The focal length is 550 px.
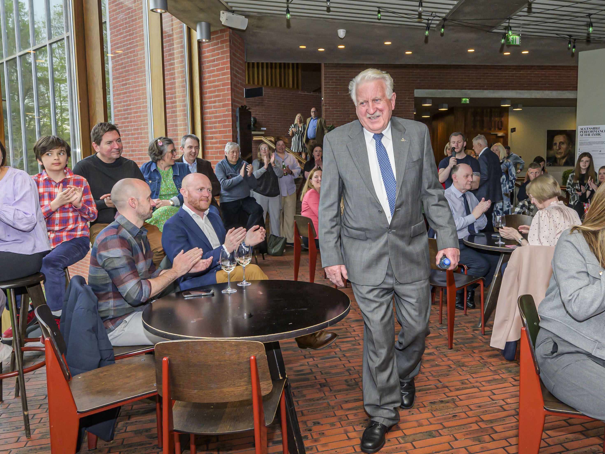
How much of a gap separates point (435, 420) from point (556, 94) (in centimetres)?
1357

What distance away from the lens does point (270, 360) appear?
9.27 feet

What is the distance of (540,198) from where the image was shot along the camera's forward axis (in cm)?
408

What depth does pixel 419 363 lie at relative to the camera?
123 inches

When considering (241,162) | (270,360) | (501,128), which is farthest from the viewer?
(501,128)

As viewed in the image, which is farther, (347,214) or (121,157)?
(121,157)

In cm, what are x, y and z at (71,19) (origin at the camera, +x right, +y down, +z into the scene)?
(-289, -261, 742)

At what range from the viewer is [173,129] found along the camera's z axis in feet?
30.5

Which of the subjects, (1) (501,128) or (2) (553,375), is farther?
(1) (501,128)

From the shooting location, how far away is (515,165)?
28.1 feet

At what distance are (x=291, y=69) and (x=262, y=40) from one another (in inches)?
231

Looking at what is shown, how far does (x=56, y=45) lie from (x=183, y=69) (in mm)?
1967

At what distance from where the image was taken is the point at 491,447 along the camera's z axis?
281 centimetres

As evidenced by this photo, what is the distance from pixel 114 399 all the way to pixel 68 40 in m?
6.44

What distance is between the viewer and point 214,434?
2.12 meters

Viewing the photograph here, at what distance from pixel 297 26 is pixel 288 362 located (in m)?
6.37

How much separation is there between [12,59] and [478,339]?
788 centimetres

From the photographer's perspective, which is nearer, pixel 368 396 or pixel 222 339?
pixel 222 339

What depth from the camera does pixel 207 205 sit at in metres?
3.61

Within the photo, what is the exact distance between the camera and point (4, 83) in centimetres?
870

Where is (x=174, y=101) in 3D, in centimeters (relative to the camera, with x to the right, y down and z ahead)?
(-205, -203, 935)

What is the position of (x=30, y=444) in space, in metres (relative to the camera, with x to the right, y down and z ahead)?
(-1.50, 1.21, 3.20)

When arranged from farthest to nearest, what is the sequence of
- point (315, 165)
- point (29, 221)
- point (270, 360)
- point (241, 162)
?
point (315, 165) > point (241, 162) > point (29, 221) > point (270, 360)
